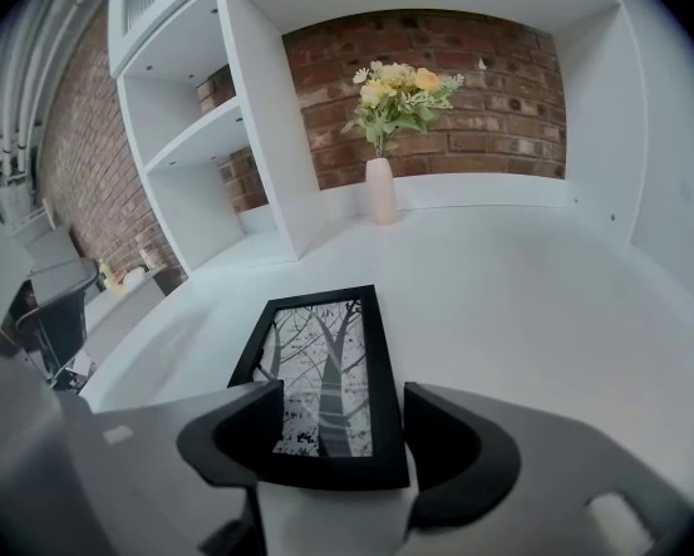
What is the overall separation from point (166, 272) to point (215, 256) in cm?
75.9

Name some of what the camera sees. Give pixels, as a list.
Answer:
- red brick wall [492,94]
- white table [530,308]

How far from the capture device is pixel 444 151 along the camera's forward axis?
0.43 metres

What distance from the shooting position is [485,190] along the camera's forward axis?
387 millimetres

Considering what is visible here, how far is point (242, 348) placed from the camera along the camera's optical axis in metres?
0.16

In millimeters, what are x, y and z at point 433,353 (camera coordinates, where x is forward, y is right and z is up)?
(127, 65, -55)

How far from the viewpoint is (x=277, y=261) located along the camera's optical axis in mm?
301

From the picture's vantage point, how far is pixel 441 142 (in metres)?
0.42

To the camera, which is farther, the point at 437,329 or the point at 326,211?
the point at 326,211

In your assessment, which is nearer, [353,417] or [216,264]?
[353,417]

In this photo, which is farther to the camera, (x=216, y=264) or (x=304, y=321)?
(x=216, y=264)

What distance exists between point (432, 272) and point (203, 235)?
486 mm

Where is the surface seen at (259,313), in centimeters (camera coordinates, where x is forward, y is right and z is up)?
(20.0, -10.0, -3.9)

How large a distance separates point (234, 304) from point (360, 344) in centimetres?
18.0

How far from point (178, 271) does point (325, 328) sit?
40.98 inches

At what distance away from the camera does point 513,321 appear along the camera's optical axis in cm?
13.0

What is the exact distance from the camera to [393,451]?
8.2 centimetres

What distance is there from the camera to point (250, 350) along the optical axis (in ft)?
0.48
